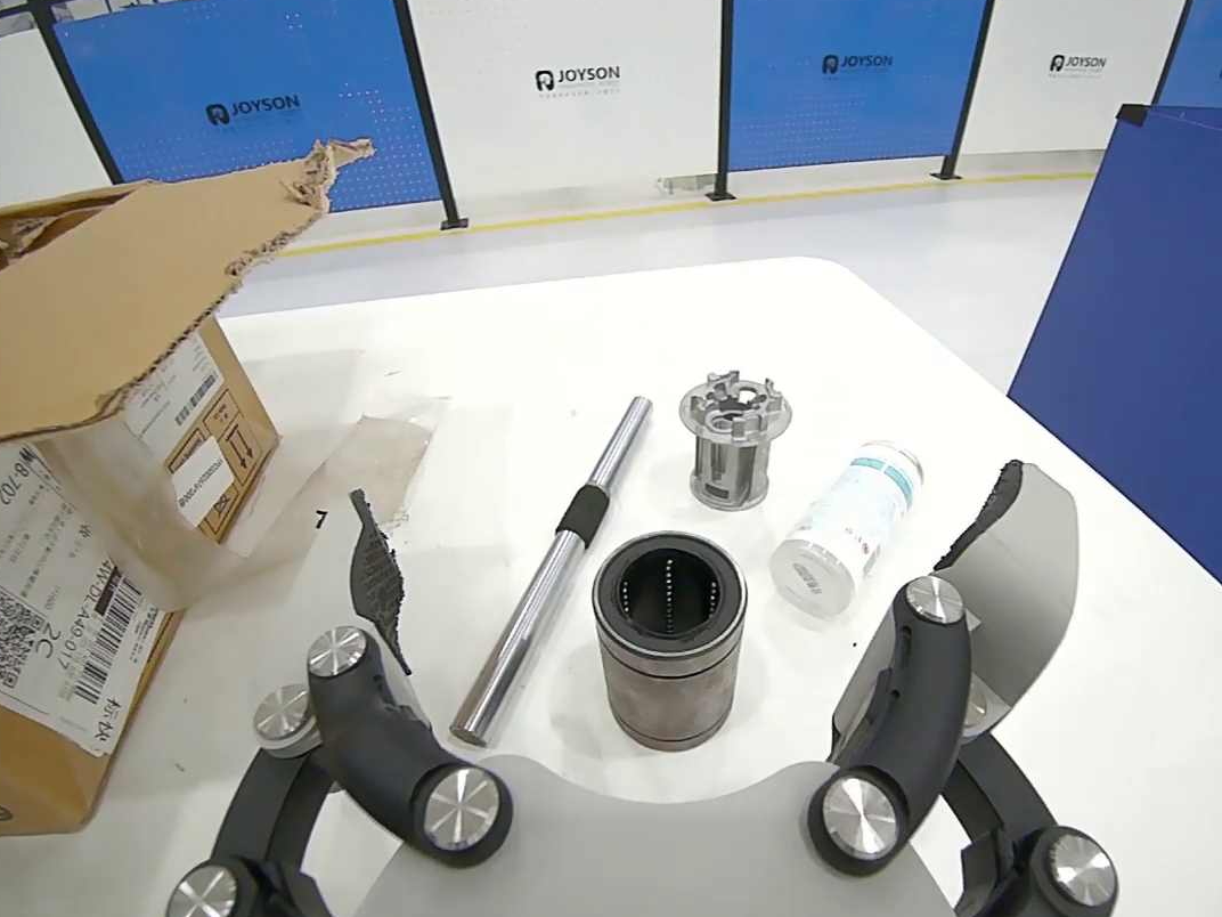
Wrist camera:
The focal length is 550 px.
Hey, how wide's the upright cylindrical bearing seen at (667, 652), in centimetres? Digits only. 4.5
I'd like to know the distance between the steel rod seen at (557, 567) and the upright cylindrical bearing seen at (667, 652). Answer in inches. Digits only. 4.3
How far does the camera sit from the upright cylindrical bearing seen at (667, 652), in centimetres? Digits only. 16.1
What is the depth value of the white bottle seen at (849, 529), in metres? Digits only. 0.232
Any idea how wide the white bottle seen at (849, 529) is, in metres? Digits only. 0.037
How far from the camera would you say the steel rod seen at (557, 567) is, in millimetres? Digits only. 257
